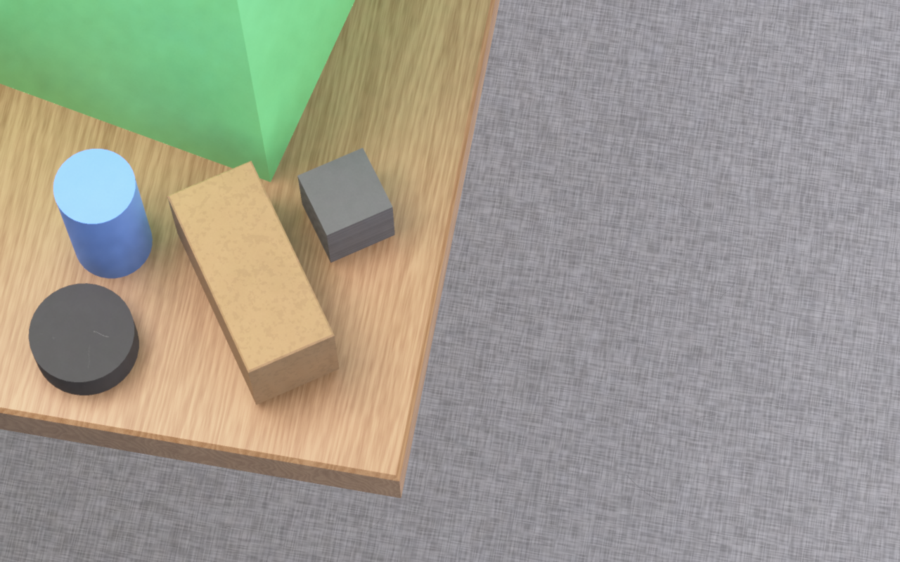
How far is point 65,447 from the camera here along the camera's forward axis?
189.4 cm

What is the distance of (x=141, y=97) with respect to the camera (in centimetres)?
122.3

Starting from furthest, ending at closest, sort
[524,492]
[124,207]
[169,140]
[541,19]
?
1. [541,19]
2. [524,492]
3. [169,140]
4. [124,207]

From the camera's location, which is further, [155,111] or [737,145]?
[737,145]

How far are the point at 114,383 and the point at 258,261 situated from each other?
0.299 feet

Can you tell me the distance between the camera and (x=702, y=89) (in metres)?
1.994

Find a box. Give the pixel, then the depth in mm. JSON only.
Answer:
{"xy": [254, 282], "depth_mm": 1189}

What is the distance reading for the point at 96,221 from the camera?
3.867 feet

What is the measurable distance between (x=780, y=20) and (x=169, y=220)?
87.3 cm

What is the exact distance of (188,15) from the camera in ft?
3.671

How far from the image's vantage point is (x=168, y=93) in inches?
47.45

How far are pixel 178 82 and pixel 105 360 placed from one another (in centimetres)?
13.1

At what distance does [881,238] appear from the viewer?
1.947 metres

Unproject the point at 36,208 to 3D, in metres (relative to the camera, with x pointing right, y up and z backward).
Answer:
(-0.196, 0.034, -1.253)

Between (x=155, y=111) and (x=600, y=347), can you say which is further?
(x=600, y=347)

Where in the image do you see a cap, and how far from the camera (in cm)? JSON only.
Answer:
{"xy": [84, 339], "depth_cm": 120.8}

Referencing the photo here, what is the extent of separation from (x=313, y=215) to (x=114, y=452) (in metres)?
0.707

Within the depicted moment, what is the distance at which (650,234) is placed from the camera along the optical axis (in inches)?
76.77

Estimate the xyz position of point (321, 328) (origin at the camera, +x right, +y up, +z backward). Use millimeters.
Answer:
(-57, -21, -1180)
